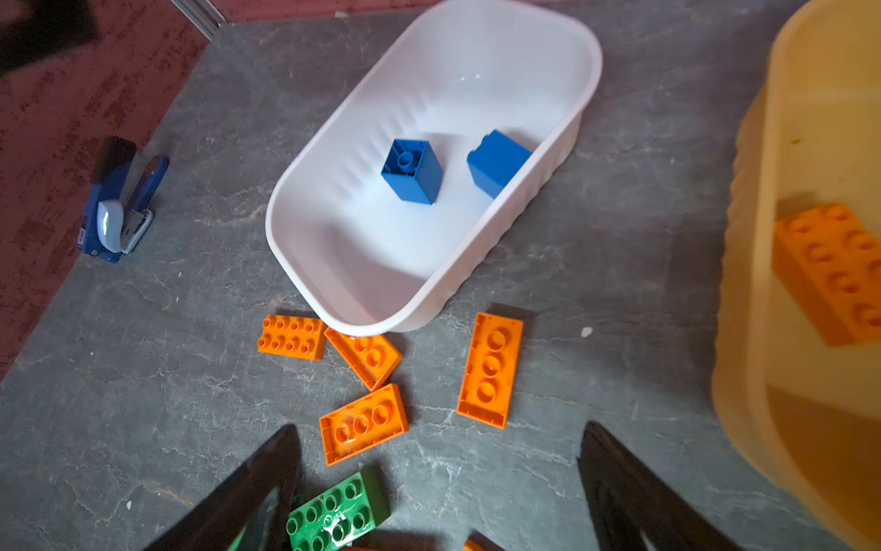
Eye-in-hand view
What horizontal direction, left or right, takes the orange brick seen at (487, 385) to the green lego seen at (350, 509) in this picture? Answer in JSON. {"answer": "left"}
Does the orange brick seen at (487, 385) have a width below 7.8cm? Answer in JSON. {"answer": true}
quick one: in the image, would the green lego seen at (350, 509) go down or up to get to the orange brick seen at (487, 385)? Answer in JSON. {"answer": "up"}
